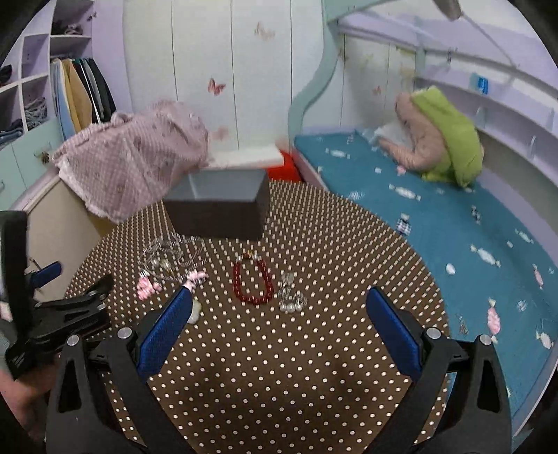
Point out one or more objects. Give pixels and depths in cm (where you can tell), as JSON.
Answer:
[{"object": "open dark box", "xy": [219, 206], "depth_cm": 27.2}, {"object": "red bead bracelet", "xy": [253, 283]}, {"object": "teal cover", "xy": [453, 227], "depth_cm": 70.5}, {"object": "brown dotted cloth", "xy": [279, 367], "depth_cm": 17.1}]

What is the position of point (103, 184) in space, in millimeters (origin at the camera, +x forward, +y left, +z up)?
(693, 766, 189)

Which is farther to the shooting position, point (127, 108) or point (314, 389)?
point (127, 108)

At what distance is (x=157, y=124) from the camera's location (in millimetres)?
836

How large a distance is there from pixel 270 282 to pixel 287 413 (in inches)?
5.87

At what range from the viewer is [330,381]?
156 mm

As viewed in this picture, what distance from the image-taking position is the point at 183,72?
3.481 ft

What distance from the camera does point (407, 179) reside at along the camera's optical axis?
1016 millimetres

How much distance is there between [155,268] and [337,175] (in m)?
0.96

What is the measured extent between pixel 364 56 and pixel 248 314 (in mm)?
1803

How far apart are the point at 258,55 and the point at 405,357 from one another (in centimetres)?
159.0

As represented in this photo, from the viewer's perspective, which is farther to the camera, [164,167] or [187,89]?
[187,89]

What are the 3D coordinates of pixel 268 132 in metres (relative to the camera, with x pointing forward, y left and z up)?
(1.476, 0.076, 0.700)

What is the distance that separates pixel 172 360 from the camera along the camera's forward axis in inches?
6.71

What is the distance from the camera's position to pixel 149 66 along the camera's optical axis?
944 millimetres

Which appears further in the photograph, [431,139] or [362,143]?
[362,143]

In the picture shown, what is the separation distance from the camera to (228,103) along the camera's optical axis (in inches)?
50.66

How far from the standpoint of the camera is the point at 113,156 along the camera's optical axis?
0.64m
